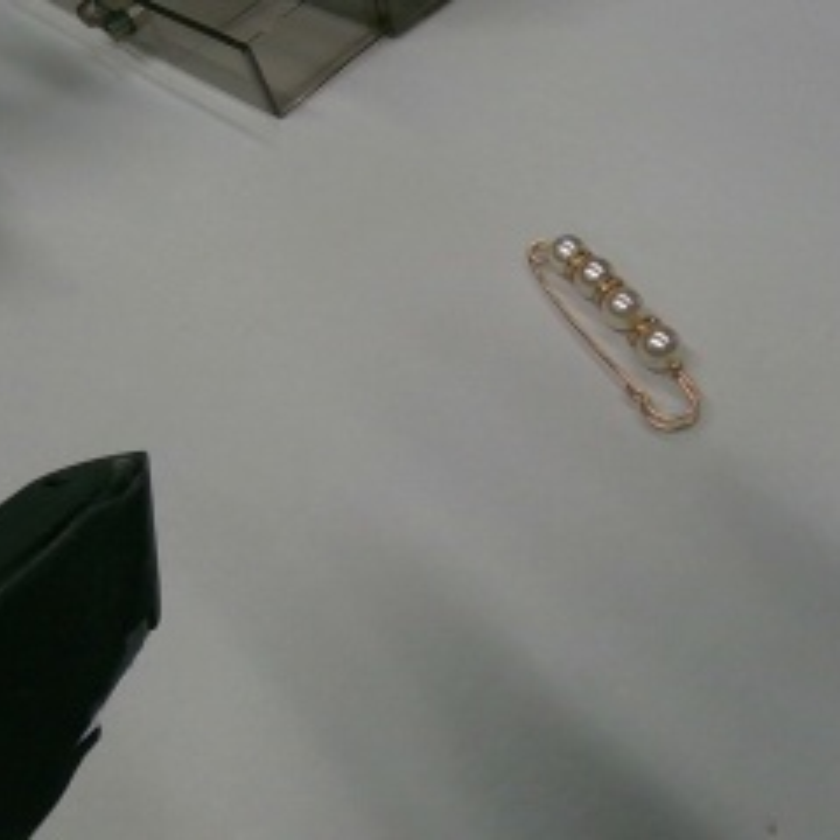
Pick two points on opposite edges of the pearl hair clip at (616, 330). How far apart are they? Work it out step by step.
Physical size ≈ 1.7 cm
Opposite edges: (593, 349), (642, 309)
Size in pixels = √((642 - 593)² + (349 - 309)²) = 63 px
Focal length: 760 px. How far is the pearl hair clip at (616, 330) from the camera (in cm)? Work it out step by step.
Depth = focal length · physical size / size in pixels = 760 · 1.7 / 63 = 20.5 cm
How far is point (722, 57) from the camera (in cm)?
26.8
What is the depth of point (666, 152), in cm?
24.6
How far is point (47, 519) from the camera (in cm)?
6.3
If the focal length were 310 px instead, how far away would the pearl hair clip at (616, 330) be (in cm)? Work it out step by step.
Depth = focal length · physical size / size in pixels = 310 · 1.7 / 63 = 8.4 cm
